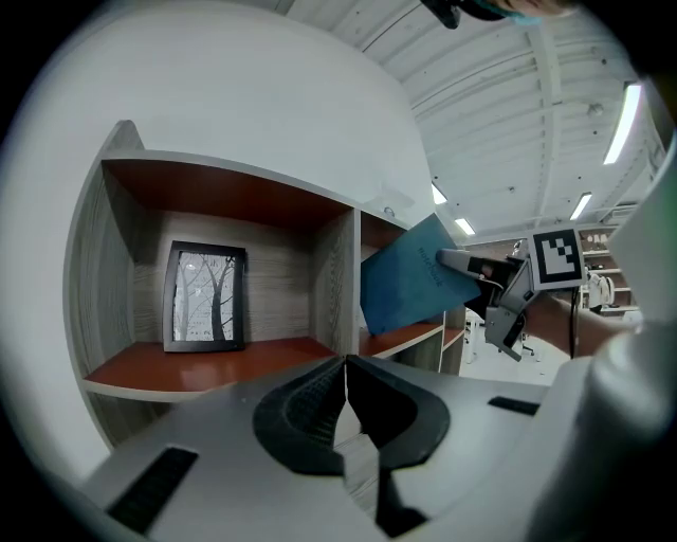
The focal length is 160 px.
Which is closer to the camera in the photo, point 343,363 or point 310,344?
point 343,363

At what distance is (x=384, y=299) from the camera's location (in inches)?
11.07

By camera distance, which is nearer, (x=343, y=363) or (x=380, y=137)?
(x=343, y=363)

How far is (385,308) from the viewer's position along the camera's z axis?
0.917ft

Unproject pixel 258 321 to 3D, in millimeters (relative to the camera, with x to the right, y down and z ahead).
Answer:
(-138, 77, 245)

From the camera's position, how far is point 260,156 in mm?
248

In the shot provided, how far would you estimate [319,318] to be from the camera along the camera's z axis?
0.857 ft

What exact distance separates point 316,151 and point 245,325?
39.7cm

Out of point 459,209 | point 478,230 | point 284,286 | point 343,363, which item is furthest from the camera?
point 478,230

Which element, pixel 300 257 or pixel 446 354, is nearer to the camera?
pixel 300 257

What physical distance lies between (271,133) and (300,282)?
1.064ft

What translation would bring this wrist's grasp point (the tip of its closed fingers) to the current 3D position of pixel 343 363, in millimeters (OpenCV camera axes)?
(-7, 7, -9)

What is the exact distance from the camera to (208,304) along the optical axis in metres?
0.183

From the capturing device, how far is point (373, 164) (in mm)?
439

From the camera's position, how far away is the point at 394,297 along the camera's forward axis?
270 mm

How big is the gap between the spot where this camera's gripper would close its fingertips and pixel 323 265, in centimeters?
17.2

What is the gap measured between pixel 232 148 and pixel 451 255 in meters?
0.412

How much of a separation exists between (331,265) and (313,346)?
13.3 cm

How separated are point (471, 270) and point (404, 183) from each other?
51.1 centimetres

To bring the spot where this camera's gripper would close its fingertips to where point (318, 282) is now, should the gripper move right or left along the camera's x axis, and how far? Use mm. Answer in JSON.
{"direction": "left", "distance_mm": 46}

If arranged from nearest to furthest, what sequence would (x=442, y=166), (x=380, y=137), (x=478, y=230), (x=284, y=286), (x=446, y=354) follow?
1. (x=284, y=286)
2. (x=380, y=137)
3. (x=446, y=354)
4. (x=442, y=166)
5. (x=478, y=230)

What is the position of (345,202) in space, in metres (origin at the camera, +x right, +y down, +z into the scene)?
(0.005, -0.093, 0.193)

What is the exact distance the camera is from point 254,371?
150 millimetres

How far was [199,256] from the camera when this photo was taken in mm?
186

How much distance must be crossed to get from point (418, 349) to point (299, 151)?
59.5 cm

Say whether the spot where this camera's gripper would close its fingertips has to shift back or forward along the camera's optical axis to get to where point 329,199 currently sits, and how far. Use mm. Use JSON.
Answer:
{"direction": "forward", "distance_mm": 72}

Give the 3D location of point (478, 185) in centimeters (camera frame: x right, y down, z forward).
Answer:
(234.3, -153.2, 201.6)
